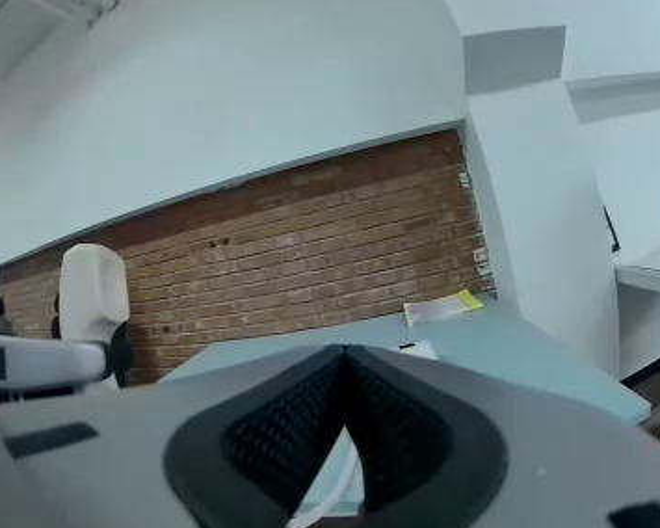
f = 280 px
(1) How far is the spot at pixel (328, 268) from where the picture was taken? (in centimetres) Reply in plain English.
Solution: From the lens, the spot at pixel (328, 268) is about 113.9 cm away.
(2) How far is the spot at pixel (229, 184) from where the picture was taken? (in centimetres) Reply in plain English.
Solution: From the lens, the spot at pixel (229, 184) is about 107.5 cm away.
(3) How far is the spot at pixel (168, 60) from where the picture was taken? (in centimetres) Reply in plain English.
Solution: From the lens, the spot at pixel (168, 60) is about 101.6 cm away.
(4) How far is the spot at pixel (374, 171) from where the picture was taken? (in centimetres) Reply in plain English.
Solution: From the lens, the spot at pixel (374, 171) is about 105.3 cm away.
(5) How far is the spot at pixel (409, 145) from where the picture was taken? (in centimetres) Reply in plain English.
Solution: From the lens, the spot at pixel (409, 145) is about 101.2 cm away.
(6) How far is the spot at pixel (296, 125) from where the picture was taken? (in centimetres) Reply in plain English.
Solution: From the lens, the spot at pixel (296, 125) is about 94.9 cm away.
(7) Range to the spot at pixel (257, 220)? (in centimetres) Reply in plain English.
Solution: From the lens, the spot at pixel (257, 220) is about 116.8 cm away.
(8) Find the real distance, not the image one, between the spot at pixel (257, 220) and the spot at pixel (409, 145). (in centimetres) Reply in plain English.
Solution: Measured in 3D, the distance from the spot at pixel (257, 220) to the spot at pixel (409, 145) is 70.5 cm.
